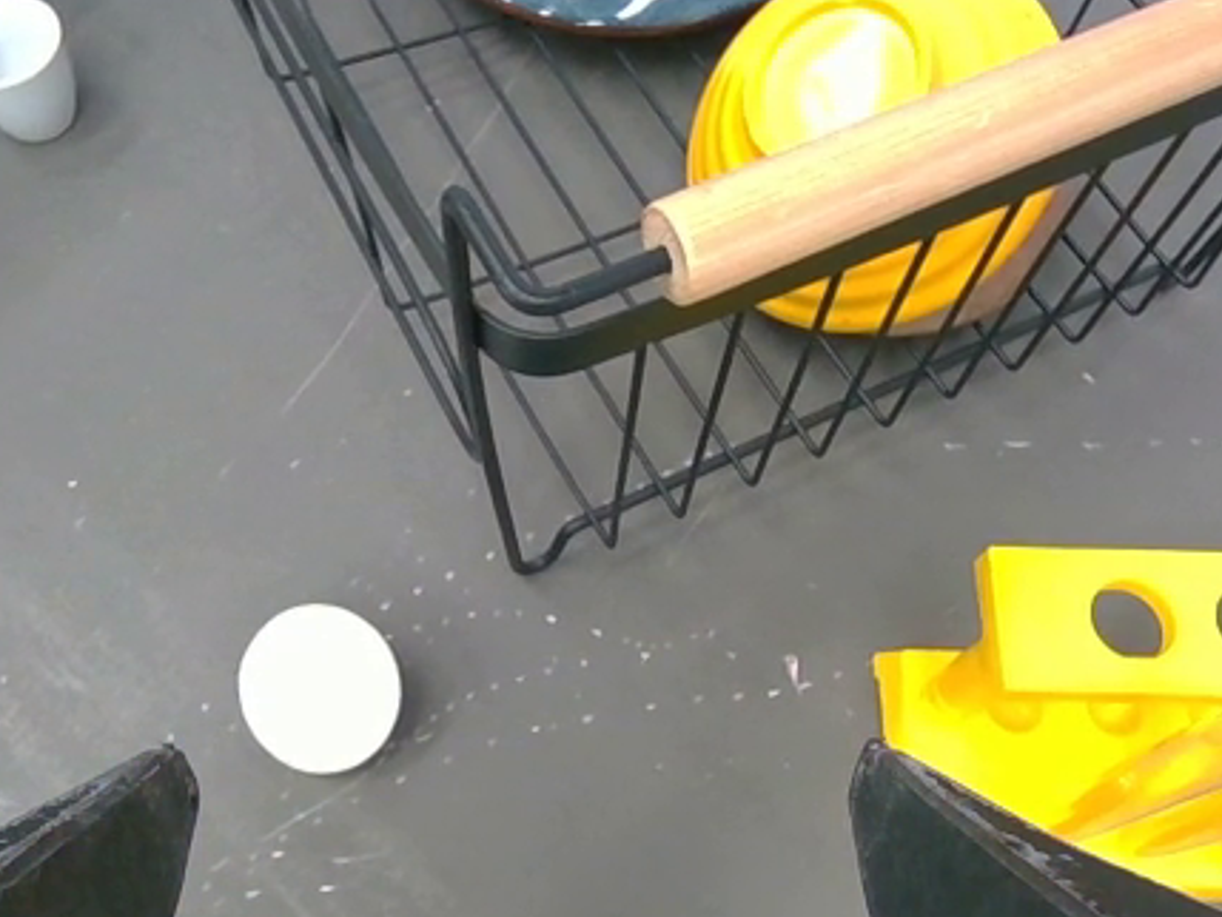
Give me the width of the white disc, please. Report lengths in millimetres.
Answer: 52 mm
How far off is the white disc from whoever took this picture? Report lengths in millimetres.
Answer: 349 mm
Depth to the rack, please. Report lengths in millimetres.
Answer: 190 mm
